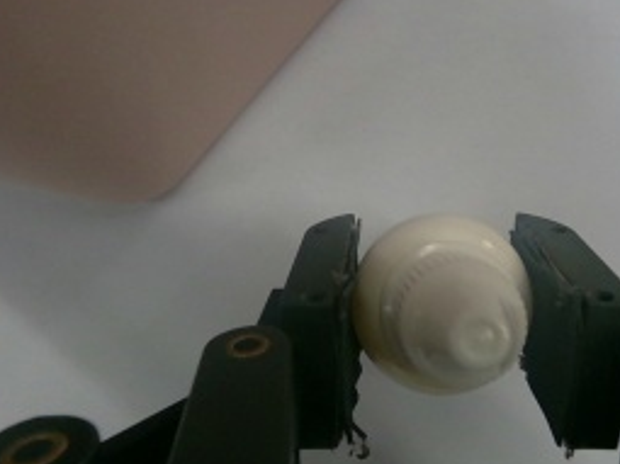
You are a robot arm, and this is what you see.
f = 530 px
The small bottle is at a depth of 7.7 centimeters.
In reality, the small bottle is 2.7 centimeters wide.
